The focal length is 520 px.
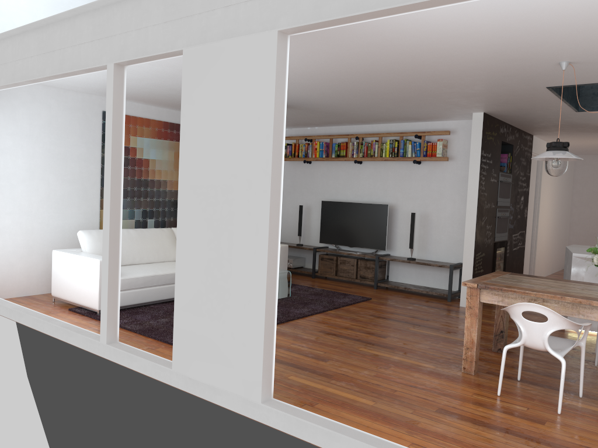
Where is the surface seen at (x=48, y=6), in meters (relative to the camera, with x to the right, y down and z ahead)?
(-2.95, -2.56, 6.10)

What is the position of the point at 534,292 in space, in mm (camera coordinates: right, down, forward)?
(1720, 502, 3789)

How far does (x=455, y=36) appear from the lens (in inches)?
141

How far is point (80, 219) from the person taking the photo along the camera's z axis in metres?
6.62

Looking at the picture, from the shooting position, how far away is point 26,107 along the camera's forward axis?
5.99 metres

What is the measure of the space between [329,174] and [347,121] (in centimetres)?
109

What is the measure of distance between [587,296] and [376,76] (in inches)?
102

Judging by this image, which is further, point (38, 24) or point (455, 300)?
point (455, 300)

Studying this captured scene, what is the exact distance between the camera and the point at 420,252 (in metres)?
7.67

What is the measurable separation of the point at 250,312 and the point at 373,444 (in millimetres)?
972

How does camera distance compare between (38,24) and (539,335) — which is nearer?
(539,335)

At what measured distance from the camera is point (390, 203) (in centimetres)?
796

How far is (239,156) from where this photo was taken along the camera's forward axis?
3023 mm

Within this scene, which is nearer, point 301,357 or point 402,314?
point 301,357

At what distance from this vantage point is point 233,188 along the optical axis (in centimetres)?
306

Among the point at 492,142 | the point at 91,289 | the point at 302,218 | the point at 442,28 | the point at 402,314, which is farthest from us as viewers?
the point at 302,218

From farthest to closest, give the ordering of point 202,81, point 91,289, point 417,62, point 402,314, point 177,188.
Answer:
point 177,188
point 402,314
point 91,289
point 417,62
point 202,81

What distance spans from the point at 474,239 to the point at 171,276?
12.5 feet

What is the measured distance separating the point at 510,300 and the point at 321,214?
4797 millimetres

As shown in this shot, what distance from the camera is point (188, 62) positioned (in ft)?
10.8

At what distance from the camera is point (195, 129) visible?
3.25m

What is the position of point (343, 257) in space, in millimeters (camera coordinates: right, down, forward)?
(694, 528, 8148)

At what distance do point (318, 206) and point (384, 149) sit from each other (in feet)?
5.25
